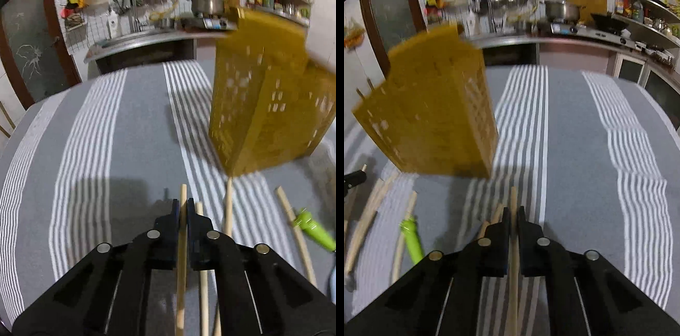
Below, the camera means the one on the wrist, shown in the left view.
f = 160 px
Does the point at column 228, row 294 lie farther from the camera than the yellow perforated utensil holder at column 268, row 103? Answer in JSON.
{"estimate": false}
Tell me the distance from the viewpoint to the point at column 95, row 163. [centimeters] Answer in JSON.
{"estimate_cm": 20.0}
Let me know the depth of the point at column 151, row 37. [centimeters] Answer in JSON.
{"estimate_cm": 66.5}
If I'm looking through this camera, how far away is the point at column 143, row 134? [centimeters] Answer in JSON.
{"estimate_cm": 21.8}
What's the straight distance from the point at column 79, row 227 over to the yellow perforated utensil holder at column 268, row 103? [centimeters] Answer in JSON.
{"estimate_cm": 21.5}
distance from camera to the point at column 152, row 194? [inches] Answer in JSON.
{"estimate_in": 6.7}
